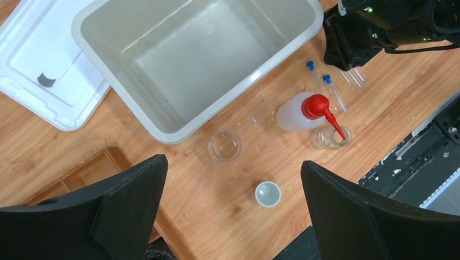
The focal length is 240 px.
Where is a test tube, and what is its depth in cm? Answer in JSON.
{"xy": [328, 80], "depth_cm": 45.8}
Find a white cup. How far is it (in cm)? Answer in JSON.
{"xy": [267, 189], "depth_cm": 42.2}
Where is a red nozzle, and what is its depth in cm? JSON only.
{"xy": [315, 105], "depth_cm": 31.3}
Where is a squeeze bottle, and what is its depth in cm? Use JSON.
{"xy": [302, 113], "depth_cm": 34.4}
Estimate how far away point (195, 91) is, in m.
0.446
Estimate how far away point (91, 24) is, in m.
0.314
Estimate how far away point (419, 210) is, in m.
0.073
